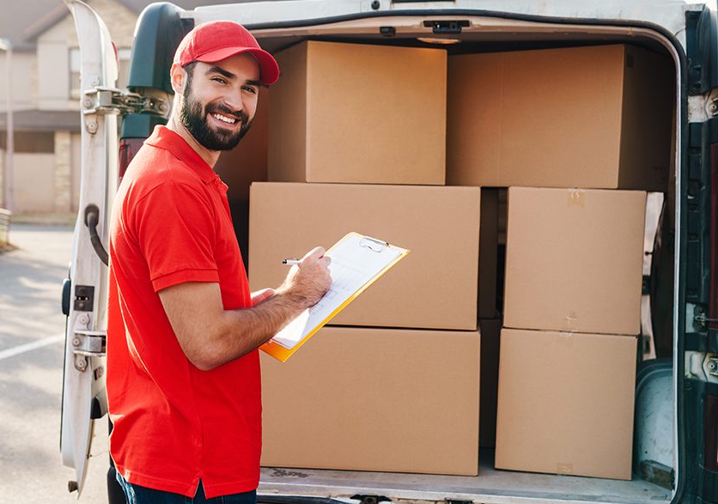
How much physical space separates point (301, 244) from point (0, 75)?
1292 inches

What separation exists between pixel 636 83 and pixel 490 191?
0.71 metres

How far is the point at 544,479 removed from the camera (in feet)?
9.26

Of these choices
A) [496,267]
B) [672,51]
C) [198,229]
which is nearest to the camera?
[198,229]

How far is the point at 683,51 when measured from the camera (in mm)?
2389

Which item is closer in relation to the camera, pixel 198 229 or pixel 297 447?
pixel 198 229

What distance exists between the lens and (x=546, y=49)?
307cm

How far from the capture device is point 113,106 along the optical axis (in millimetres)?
2591

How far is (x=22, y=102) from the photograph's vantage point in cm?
3062

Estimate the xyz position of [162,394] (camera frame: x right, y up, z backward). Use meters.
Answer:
(-0.43, -0.31, -1.75)

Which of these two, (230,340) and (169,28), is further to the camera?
(169,28)

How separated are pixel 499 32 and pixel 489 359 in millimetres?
1333

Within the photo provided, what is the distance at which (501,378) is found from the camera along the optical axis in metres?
2.93

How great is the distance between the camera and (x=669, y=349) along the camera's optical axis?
11.2ft

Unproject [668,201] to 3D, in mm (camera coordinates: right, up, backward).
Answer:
(1246, 204, -3275)

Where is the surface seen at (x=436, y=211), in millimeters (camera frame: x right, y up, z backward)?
(266, 138, -2769)

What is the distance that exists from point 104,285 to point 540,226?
4.92ft

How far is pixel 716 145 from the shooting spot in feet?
7.60

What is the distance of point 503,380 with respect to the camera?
115 inches

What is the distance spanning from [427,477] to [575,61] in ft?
5.26

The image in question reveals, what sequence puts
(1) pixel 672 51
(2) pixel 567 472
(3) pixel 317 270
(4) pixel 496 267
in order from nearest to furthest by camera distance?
1. (3) pixel 317 270
2. (1) pixel 672 51
3. (2) pixel 567 472
4. (4) pixel 496 267

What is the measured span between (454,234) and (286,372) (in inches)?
29.5

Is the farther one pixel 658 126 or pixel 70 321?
pixel 658 126
